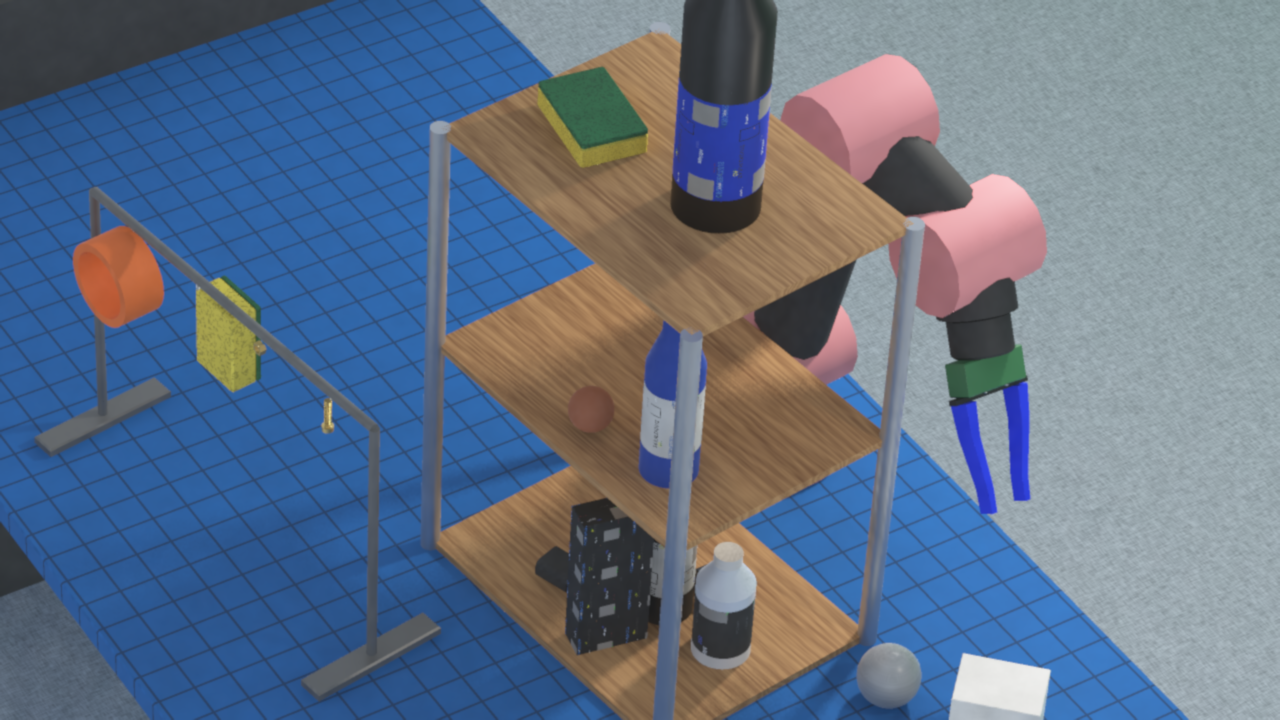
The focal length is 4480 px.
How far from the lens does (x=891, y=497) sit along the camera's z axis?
453.5 centimetres

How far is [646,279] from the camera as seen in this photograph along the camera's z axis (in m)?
4.226

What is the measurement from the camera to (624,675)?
460.5 centimetres

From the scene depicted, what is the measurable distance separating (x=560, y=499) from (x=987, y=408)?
1.454 meters

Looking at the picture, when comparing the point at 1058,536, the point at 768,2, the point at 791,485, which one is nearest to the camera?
the point at 768,2

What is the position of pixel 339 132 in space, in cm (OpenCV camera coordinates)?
(-35.4, -26.8, 527.6)

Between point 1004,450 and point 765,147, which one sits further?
point 1004,450

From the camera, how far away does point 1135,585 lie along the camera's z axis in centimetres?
588.8

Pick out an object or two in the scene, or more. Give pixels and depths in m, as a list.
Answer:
- ball [591,409]: 4.440 m
- sponge [227,337]: 4.560 m

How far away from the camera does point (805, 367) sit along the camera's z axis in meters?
4.752

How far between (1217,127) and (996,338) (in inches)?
86.97

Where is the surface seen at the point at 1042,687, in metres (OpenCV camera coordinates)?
(0.405, 0.329, 4.505)

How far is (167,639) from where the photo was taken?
4.625 m

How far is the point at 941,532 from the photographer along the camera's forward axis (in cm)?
480.5

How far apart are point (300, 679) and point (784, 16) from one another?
2.432 meters

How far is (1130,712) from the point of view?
4613 millimetres

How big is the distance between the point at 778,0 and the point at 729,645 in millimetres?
2388

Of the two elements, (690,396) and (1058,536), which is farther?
(1058,536)
